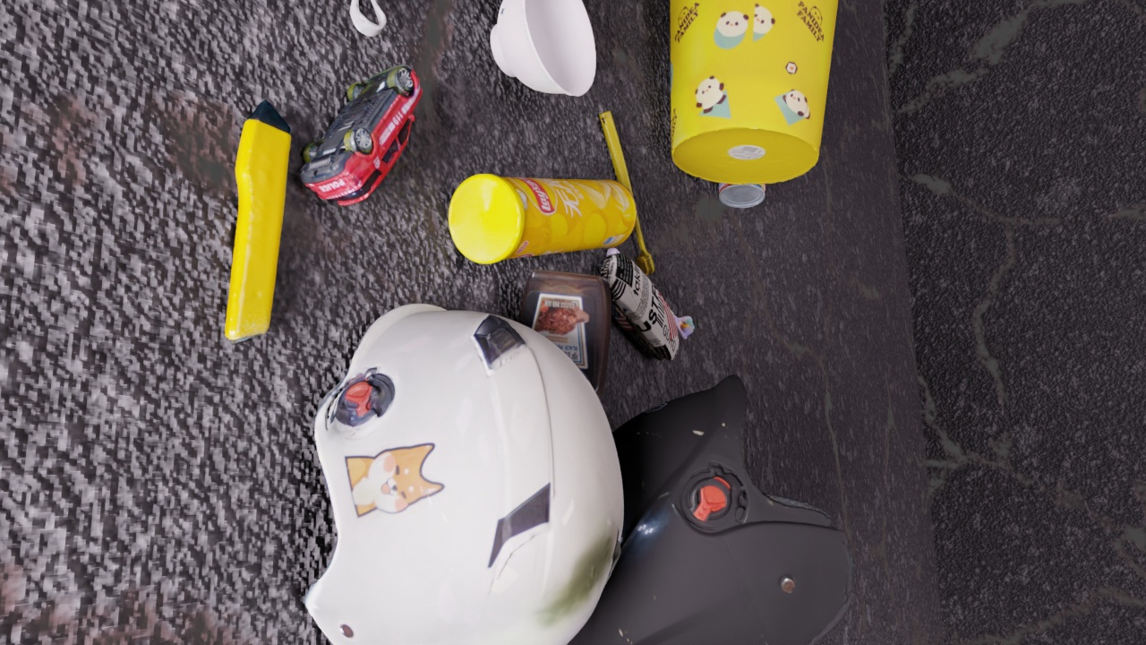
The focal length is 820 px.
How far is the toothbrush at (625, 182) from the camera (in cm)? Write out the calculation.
Opposite edges: (603, 112), (648, 274)
Physical span across the view ≈ 19.1 cm
Apparent span = sqrt((648 - 603)^2 + (274 - 112)^2) = 168 px
Distance = focal length * physical span / apparent span = 820 * 19.1 / 168 = 93.2 cm
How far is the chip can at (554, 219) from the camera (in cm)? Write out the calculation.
Opposite edges: (447, 219), (637, 219)
Physical span across the view ≈ 17.1 cm
Apparent span = 637 - 447 = 190 px
Distance = focal length * physical span / apparent span = 820 * 17.1 / 190 = 73.8 cm
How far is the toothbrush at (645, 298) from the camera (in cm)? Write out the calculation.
Opposite edges: (600, 268), (679, 346)
Physical span across the view ≈ 12.8 cm
Apparent span = sqrt((679 - 600)^2 + (346 - 268)^2) = 111 px
Distance = focal length * physical span / apparent span = 820 * 12.8 / 111 = 94.6 cm
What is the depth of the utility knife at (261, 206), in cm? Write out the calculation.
Opposite edges: (266, 100), (241, 340)
Physical span across the view ≈ 14.7 cm
Apparent span = sqrt((266 - 241)^2 + (340 - 100)^2) = 241 px
Distance = focal length * physical span / apparent span = 820 * 14.7 / 241 = 50.0 cm
